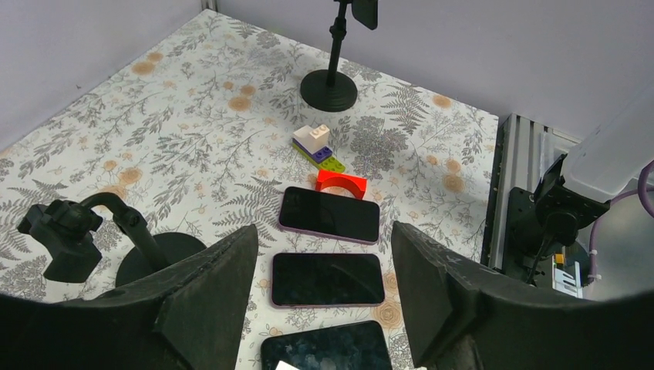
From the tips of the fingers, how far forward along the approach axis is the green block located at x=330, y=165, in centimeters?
29.3 cm
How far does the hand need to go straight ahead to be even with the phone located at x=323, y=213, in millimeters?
202 mm
